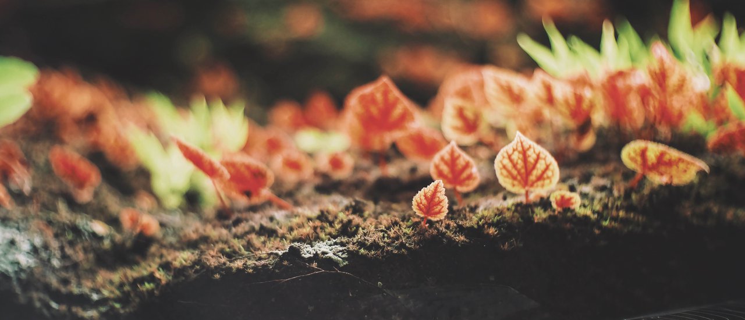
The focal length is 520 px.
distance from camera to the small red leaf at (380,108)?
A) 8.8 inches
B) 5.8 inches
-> B)
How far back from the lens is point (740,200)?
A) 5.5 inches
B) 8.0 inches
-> A)
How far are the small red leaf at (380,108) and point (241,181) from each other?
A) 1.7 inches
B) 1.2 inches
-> A)
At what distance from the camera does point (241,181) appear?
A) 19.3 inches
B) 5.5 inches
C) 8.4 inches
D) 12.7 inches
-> B)
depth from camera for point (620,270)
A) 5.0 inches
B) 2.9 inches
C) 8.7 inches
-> A)
